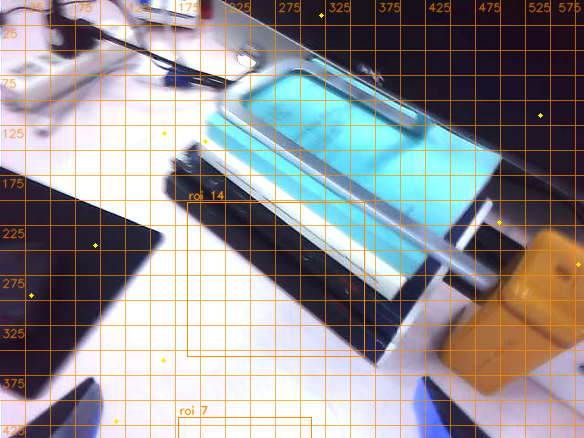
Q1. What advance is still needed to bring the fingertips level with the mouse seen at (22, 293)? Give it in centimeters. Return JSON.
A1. {"value_cm": 19}

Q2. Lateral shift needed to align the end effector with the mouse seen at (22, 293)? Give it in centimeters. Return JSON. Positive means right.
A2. {"right_cm": -22}

